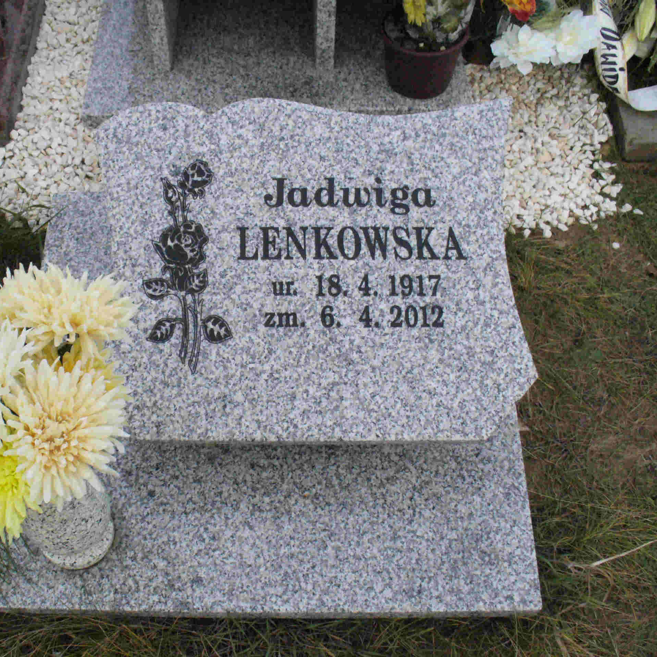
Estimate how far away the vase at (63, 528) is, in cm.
128.4
